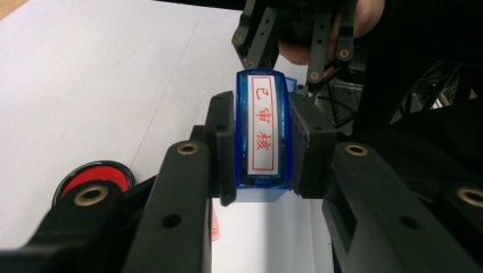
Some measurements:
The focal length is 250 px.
Side to side, the width of the white label @ (262, 93) is about 1.2 centimetres.
In the real world, the longest dimension of the white label @ (262, 93) is about 4.4 centimetres.
The range from the camera to the white label @ (262, 93) is 10.7 centimetres.
